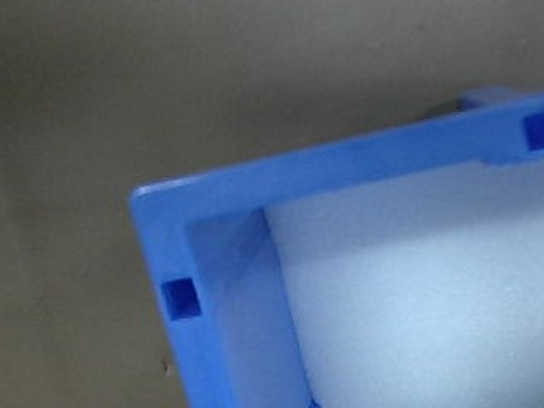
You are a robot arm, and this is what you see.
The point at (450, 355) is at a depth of 13.0 in.
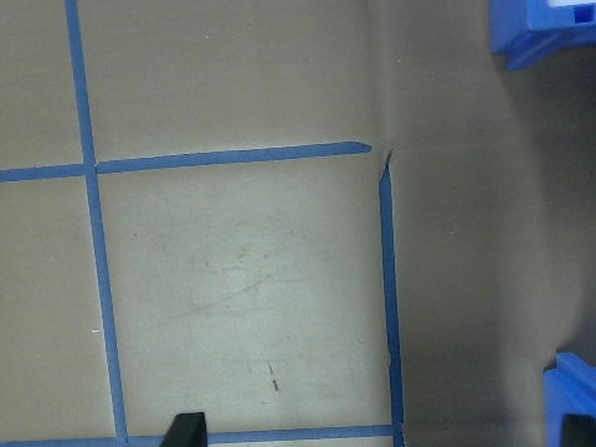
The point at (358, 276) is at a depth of 18.5 in.
